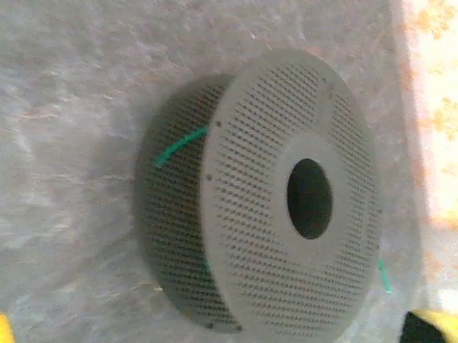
The forward offset of the spool from the gripper's fingertips along the gripper's axis is 13 centimetres.
Taken left-right from the claw, the spool is located 3 centimetres to the right.
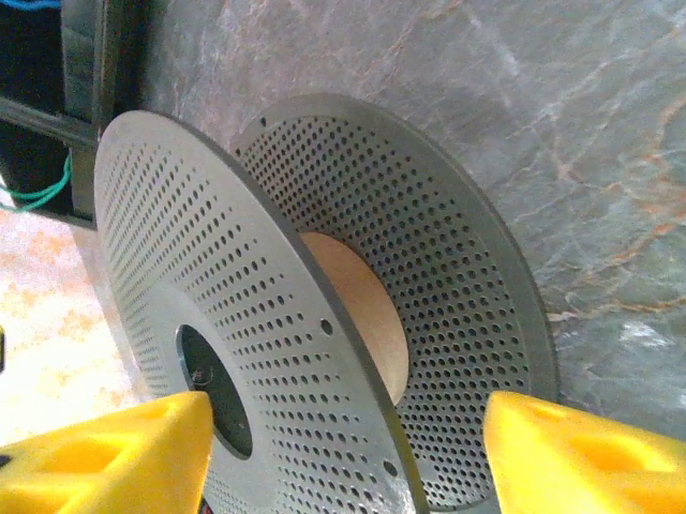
The forward offset of the brown cardboard core from the gripper's fingertips along the gripper's axis is 7 centimetres.
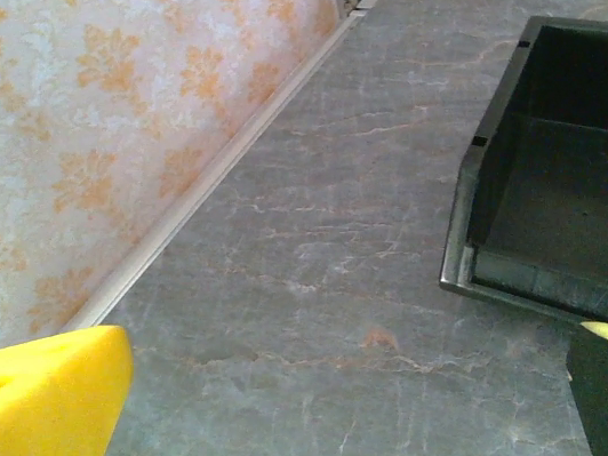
The forward offset of the wallpaper at (140, 28) from the gripper's fingertips along the gripper's axis is 30 centimetres.
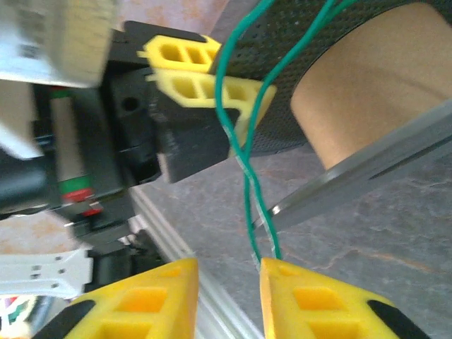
The forward offset of the spool from the gripper's fingertips along the gripper's axis is 6 centimetres.
